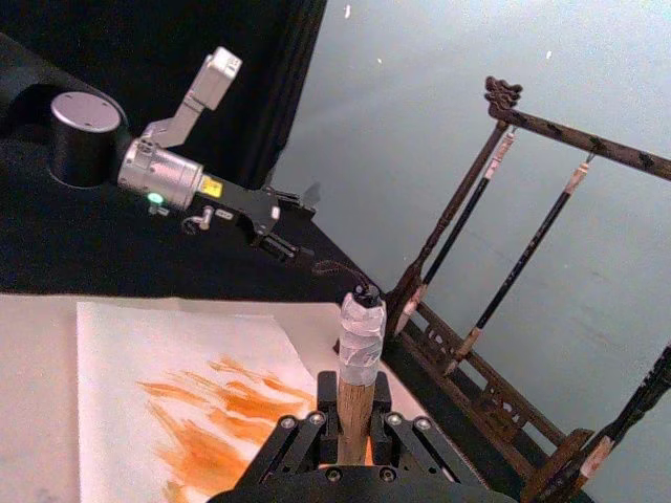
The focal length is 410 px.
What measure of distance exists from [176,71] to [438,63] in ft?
1.926

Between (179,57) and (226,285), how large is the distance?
63.6cm

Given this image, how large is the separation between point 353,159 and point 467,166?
0.282 meters

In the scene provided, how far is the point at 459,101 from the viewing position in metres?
0.673

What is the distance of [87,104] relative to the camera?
0.401 meters

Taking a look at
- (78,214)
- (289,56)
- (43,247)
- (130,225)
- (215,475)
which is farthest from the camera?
(289,56)

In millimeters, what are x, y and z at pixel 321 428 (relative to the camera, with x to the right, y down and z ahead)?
(-4, 56, 130)

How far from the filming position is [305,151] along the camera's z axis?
1.020m

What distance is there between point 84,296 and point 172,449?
8.04 inches

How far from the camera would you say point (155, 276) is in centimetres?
50.9

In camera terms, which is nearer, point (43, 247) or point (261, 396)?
point (261, 396)

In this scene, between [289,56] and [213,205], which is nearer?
[213,205]

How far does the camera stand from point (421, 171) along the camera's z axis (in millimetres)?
722

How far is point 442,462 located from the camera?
0.379 ft

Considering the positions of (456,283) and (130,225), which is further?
(456,283)

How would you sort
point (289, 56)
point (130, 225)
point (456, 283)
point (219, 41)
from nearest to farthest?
point (130, 225) < point (456, 283) < point (219, 41) < point (289, 56)

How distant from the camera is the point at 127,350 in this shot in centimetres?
38.4

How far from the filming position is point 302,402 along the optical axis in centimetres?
41.3

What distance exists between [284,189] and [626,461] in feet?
2.851

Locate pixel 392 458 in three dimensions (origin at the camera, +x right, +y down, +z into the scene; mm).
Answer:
(19, 65, 129)

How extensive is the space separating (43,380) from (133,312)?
119 millimetres

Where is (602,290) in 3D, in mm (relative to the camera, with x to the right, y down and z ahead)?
(320, 46, 487)

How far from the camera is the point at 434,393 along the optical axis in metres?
0.515
